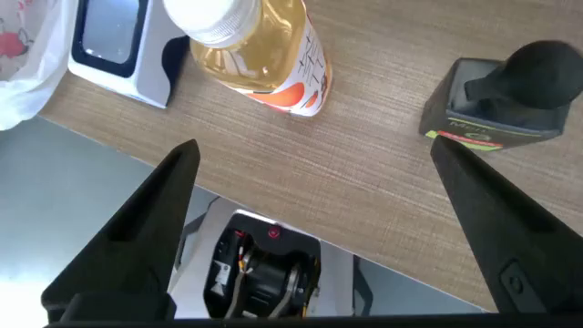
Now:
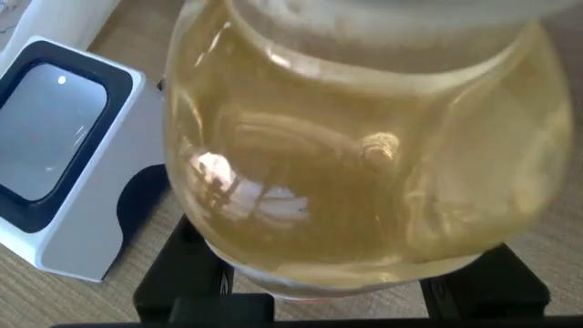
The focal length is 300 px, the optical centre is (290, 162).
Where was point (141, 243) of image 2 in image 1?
[180, 87]
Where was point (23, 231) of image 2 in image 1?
[124, 77]
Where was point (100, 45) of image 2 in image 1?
out of view
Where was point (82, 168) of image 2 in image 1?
[140, 41]
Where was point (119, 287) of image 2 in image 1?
[176, 110]
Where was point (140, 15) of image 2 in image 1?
out of view
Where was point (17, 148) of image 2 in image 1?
[104, 38]
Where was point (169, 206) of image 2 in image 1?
[190, 63]
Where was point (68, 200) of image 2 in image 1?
[139, 58]
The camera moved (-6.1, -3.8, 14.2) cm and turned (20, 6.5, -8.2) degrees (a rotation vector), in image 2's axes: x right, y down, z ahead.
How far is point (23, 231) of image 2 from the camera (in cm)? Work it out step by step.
Same point in image 1: (124, 77)
Lens distortion: small
With the camera's turn undone = (124, 77) rotated by (-20, -6.5, 8.2) degrees = (93, 156)
Disparity in y = 156 - 231 = -75 px
Pixels from centre = 156 - 162 = -6 px
Depth = (focal length * move down - pixels from centre * move ahead) / disparity = (300 * (-3.8) - (-6) * 14.2) / (-75) = (-1140 - (-85.2)) / (-75) = -1054.8 / (-75) = 14.1 cm
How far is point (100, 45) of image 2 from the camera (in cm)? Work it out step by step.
Same point in image 1: out of view, so can't triangulate
Depth: about 26.5 cm
